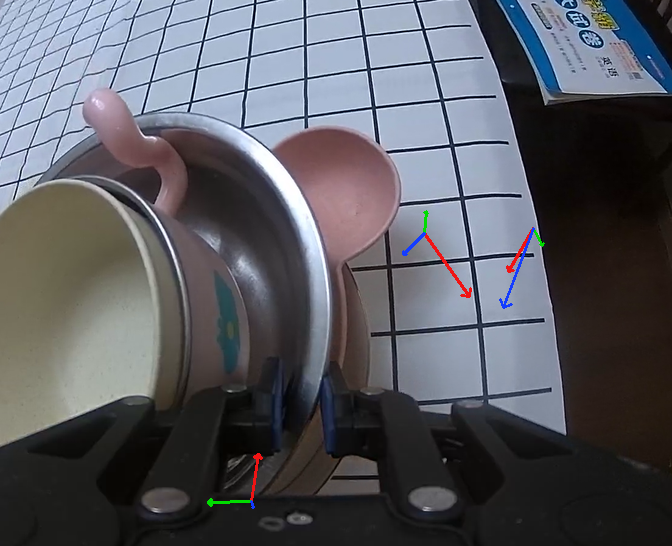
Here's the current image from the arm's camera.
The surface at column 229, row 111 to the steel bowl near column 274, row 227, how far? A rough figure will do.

20 cm

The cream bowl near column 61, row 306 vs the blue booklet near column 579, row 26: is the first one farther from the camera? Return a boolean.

False

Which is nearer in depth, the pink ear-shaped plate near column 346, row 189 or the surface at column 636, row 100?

The pink ear-shaped plate near column 346, row 189

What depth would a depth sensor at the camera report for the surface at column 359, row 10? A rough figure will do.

33 cm

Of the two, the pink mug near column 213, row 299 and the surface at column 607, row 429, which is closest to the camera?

The pink mug near column 213, row 299

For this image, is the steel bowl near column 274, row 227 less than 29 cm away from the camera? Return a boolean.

True

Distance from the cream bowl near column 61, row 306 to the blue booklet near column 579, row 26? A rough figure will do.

86 cm

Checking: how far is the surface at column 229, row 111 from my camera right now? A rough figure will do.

31 cm

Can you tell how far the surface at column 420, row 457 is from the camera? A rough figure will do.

7 cm

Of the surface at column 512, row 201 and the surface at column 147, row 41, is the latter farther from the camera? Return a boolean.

True

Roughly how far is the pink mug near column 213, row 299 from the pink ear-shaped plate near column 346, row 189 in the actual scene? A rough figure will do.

10 cm

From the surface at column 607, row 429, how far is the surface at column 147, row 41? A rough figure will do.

105 cm

